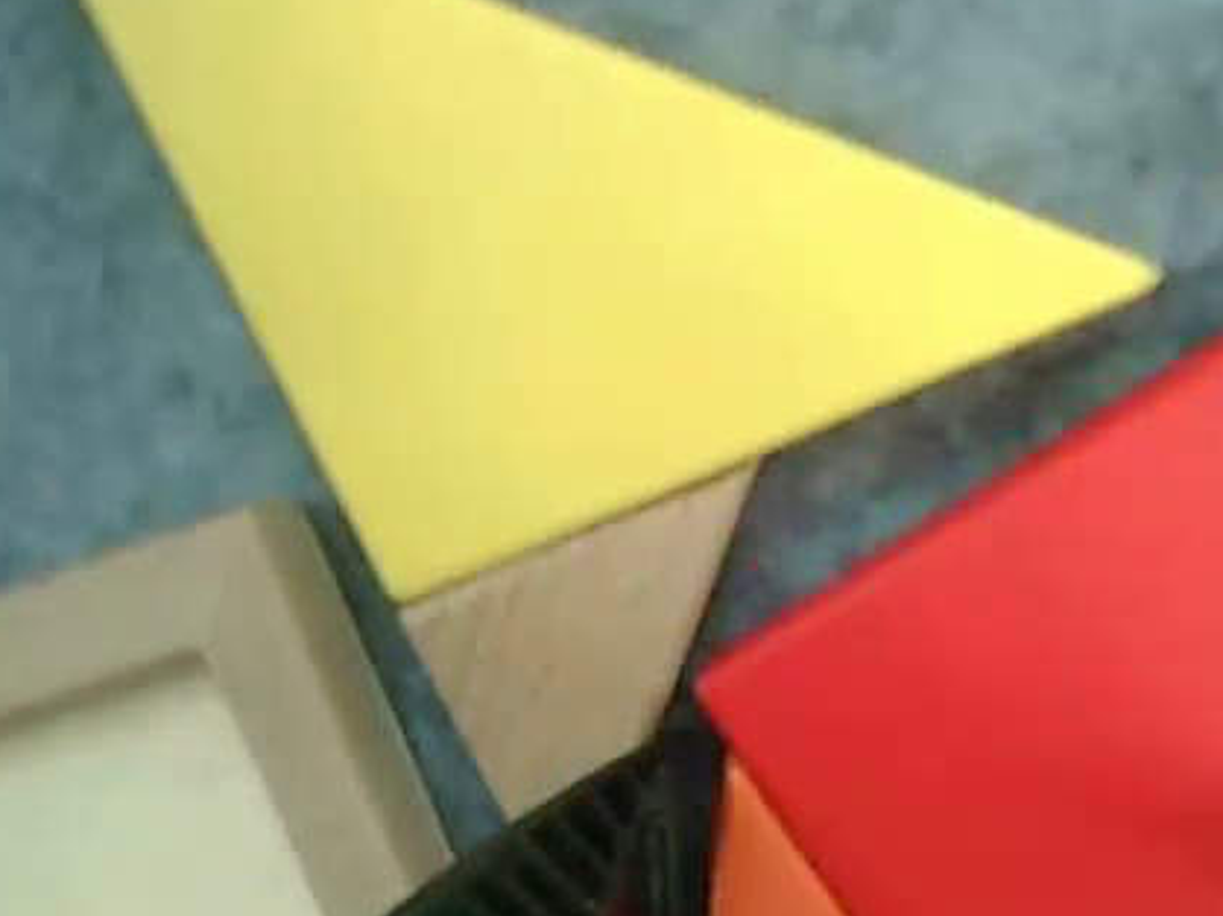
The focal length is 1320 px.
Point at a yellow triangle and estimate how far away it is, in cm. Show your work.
Location: (554, 261)
Endpoints: (372, 553), (582, 36)
Span in the image = √((582 − 372)² + (553 − 36)²) = 558 px
Real span ≈ 4.6 cm
Depth = focal length × real span ÷ span in the image = 1320 × 4.6 ÷ 558 = 10.9 cm
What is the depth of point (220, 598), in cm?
11.6
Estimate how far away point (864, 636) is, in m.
0.108
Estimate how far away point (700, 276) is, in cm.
10.4
